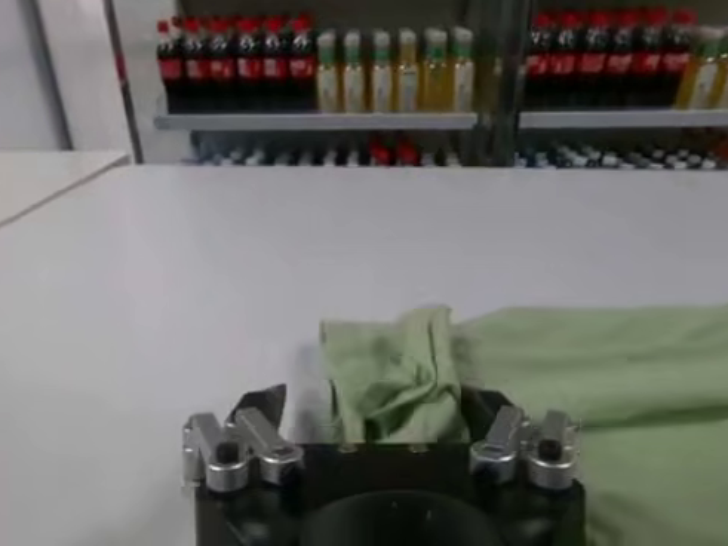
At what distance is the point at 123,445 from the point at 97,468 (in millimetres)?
14

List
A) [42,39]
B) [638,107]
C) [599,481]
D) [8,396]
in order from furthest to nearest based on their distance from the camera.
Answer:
[42,39], [638,107], [8,396], [599,481]

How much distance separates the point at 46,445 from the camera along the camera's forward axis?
8.12 inches

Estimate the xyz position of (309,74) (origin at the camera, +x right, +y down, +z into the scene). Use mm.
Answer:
(-147, -526, 1293)

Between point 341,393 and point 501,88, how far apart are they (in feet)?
3.70

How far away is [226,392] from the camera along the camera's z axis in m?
0.24

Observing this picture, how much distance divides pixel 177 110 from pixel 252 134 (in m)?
0.29

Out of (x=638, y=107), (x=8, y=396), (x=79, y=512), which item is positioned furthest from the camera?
(x=638, y=107)

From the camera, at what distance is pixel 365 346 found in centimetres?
26.2

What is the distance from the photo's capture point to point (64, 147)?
6.512 ft

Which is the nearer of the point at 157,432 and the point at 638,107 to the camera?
the point at 157,432

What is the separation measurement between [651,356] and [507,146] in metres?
1.06

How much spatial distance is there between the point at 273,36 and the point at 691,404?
1285mm

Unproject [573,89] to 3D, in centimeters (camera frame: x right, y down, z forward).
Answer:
(55.9, -49.0, 132.1)

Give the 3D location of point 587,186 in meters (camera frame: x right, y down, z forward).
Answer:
(0.240, -0.093, 0.530)

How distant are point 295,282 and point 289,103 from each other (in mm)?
1107

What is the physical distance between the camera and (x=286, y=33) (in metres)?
1.26

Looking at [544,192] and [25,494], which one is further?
[544,192]

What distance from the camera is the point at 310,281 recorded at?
343 millimetres

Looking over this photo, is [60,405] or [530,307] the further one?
[530,307]

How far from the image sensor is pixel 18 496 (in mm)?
184

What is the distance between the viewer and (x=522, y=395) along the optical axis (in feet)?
0.79

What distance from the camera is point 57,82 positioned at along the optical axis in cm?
191.2
